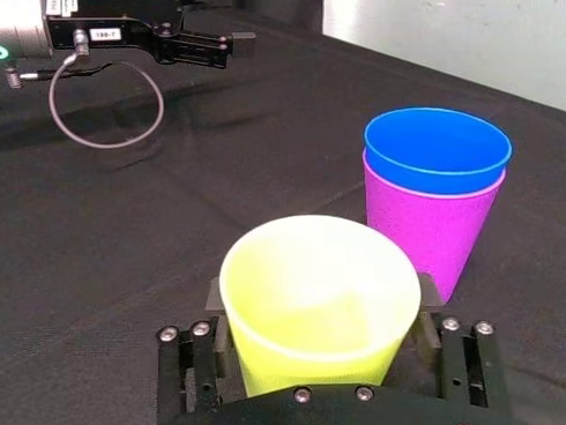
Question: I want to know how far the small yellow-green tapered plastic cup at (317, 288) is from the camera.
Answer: 19 centimeters.

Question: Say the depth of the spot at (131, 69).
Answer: 56 centimeters.

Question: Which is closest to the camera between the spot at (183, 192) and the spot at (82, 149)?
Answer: The spot at (183, 192).

